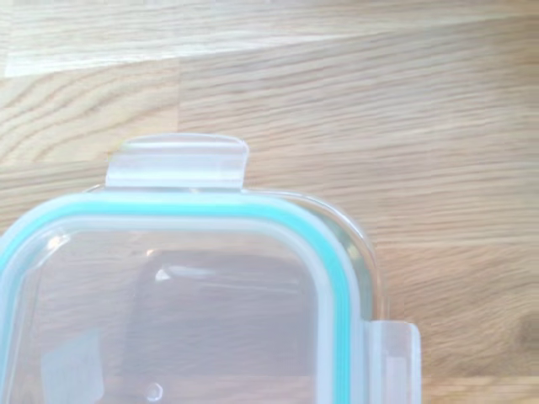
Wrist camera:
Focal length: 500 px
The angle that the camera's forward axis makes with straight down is 17 deg.
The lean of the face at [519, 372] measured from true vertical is 90 deg.
